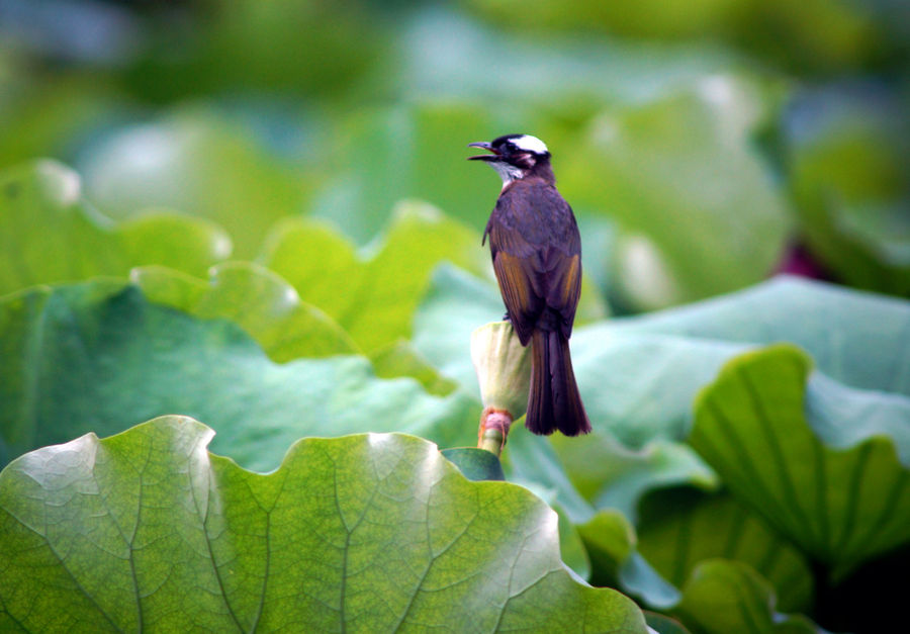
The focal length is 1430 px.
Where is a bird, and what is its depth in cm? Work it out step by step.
Location: (537, 276)
Opposite edges: (515, 134), (565, 434)
Size in pixels = √((565 − 515)² + (434 − 134)²) = 304 px
Real size ≈ 18.0 cm
Distance from the camera = focal length × real size / size in pixels = 1430 × 18.0 / 304 = 84.7 cm
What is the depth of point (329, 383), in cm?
112.2
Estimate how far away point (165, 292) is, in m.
1.144
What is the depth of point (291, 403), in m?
1.114
